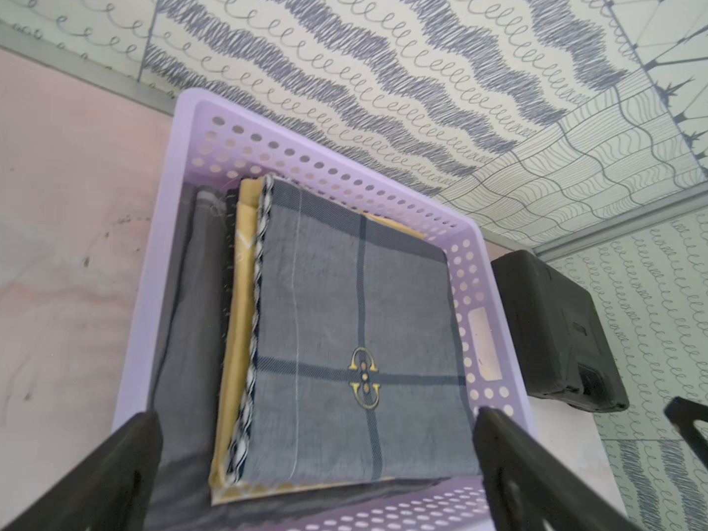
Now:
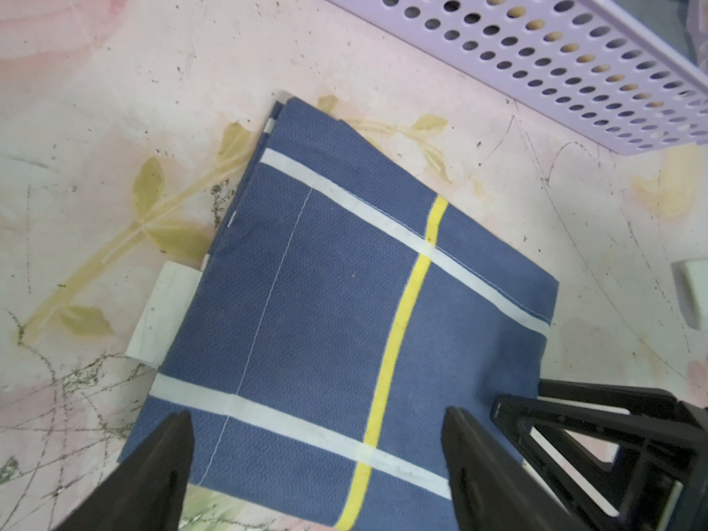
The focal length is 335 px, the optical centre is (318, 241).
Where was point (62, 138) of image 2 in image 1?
out of view
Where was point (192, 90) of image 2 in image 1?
out of view
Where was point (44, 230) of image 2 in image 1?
out of view
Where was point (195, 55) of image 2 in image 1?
out of view
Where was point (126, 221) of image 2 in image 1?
out of view
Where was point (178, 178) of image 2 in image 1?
out of view
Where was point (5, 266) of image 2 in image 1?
out of view
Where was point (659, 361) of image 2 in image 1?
out of view
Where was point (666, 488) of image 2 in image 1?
moved
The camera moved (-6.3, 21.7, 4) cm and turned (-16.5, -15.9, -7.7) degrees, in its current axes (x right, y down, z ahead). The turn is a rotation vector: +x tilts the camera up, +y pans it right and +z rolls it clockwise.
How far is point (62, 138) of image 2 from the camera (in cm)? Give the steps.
In image 1: out of view, so can't triangulate
Depth by eye ≈ 14.1 cm
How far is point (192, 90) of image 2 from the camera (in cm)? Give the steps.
In image 1: out of view, so can't triangulate
Depth by eye ≈ 16.3 cm
